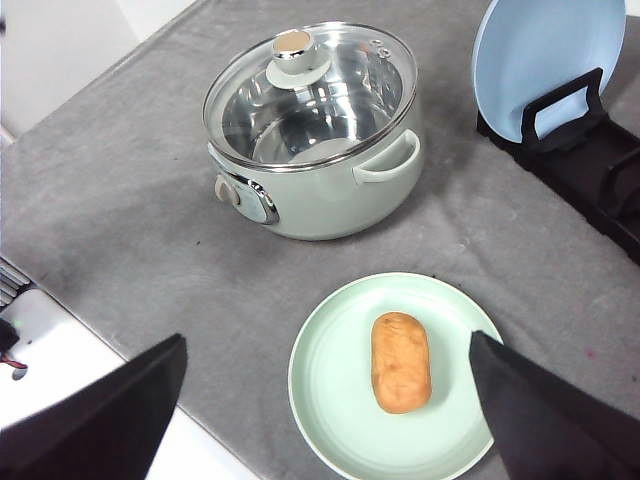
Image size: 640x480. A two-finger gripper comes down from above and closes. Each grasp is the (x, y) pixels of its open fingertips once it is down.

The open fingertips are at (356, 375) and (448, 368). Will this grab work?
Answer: Yes

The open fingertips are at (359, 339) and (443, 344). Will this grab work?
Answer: Yes

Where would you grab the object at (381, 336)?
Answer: [[362, 365], [442, 365]]

